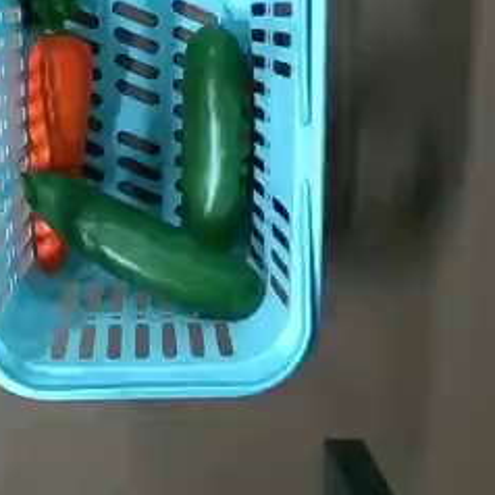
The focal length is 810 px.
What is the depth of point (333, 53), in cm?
56.4
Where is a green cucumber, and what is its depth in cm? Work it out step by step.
Location: (125, 240)
Edges: (26, 191), (256, 307)
Size in pixels = √((256 − 26)² + (307 − 191)²) = 258 px
True size ≈ 16.6 cm
Depth = focal length × true size / size in pixels = 810 × 16.6 / 258 = 52.1 cm
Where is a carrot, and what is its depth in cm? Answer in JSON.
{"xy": [61, 57], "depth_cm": 52.7}
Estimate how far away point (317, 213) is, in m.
0.432
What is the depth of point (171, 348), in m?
0.488
